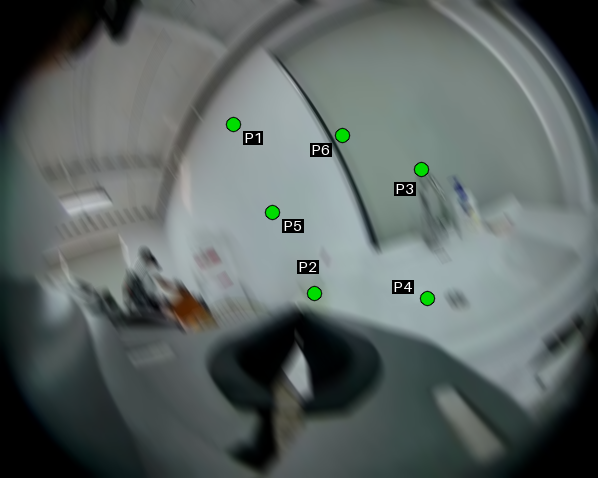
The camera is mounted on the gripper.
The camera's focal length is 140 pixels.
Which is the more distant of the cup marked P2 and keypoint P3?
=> keypoint P3
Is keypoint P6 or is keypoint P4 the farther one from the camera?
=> keypoint P6
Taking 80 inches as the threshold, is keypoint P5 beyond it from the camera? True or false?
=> False
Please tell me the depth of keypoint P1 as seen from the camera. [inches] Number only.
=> 32.9
